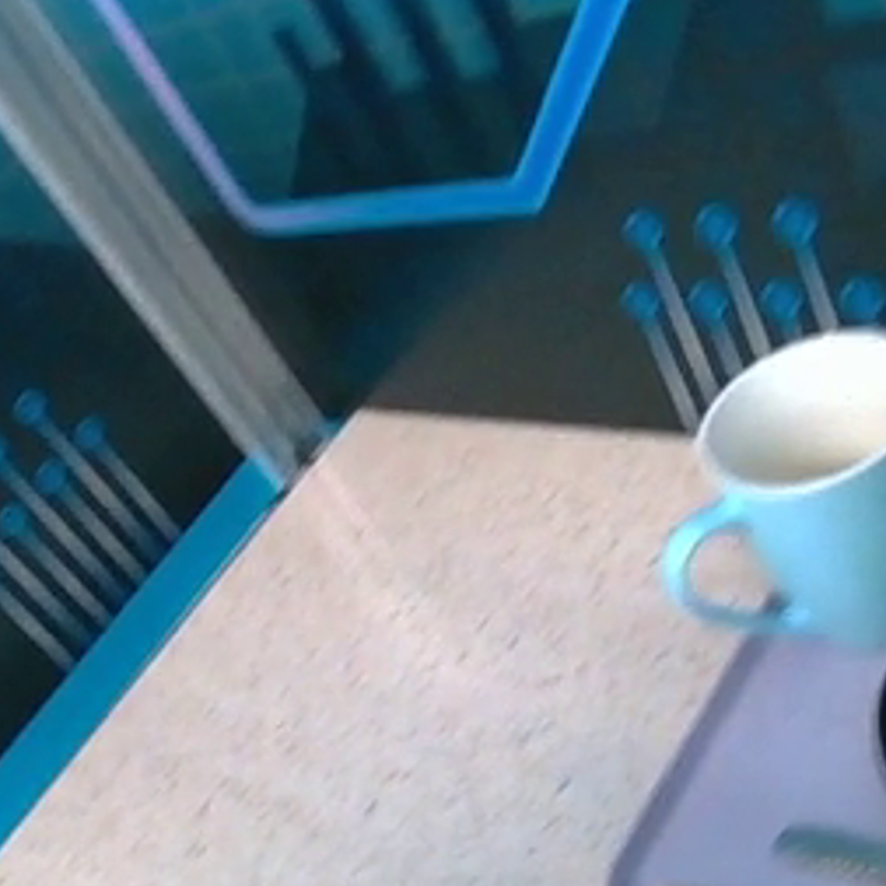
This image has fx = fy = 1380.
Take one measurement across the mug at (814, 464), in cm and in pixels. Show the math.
True size ≈ 11.4 cm
Opposite edges: (814, 337), (814, 635)
Size in the image = 635 - 337 = 298 px
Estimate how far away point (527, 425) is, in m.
0.77
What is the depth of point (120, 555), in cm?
87.4
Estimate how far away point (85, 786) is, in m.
0.76
